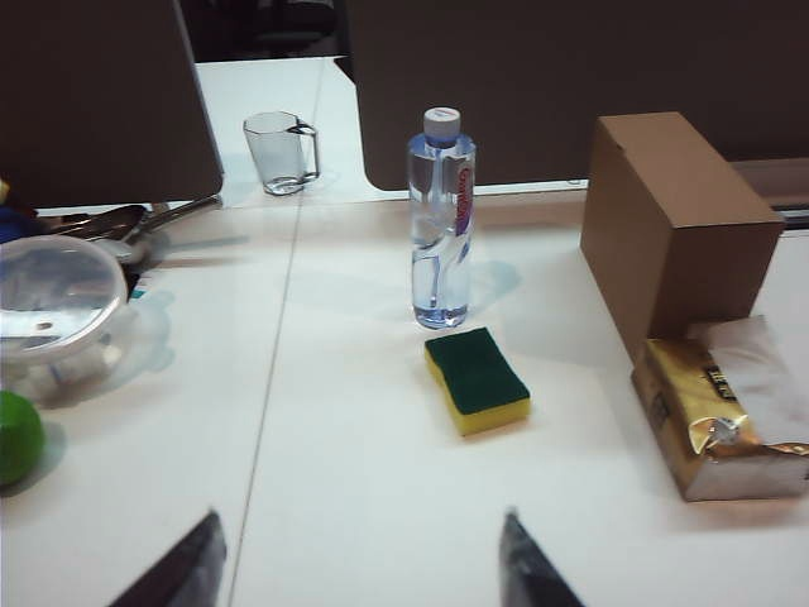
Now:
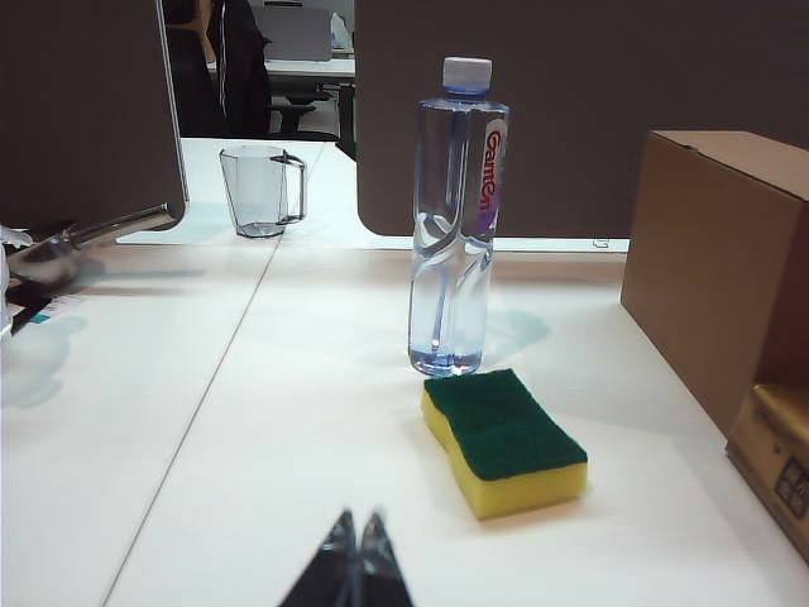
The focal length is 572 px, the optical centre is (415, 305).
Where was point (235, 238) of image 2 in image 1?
[265, 196]
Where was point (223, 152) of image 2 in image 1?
[245, 125]
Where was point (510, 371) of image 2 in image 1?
[485, 329]
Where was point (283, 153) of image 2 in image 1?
[296, 122]
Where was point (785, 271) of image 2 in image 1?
[664, 269]
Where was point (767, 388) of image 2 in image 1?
[654, 342]
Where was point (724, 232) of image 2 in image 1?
[636, 225]
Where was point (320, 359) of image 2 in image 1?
[350, 319]
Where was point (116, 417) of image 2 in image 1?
[219, 376]
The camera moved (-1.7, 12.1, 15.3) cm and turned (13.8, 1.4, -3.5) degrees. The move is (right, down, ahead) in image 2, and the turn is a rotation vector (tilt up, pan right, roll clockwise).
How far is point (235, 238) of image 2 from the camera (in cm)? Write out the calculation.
Match in image 1: (265, 196)
Lens distortion: small
Without the rotation = (265, 196) rotated by (-13.8, -1.4, 3.5) degrees = (255, 326)
Parallax in y = 326 - 238 = 88 px
Pixels from centre = 326 - 305 = 21 px
Depth = (focal length × move down - pixels from centre × move ahead) / parallax = (572 × 12.1 - 21 × 15.3) / 88 = (6921.2 - 321.3) / 88 = 6599.9 / 88 = 75.0 cm
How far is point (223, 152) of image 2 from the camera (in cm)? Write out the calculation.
Match in image 1: (245, 125)
Lens distortion: small
Without the rotation = (245, 125) rotated by (-13.8, -1.4, 3.5) degrees = (245, 258)
Parallax in y = 258 - 152 = 106 px
Pixels from centre = 258 - 305 = -47 px
Depth = (focal length × move down - pixels from centre × move ahead) / parallax = (572 × 12.1 - (-47) × 15.3) / 106 = (6921.2 - (-719.1)) / 106 = 7640.3 / 106 = 72.1 cm
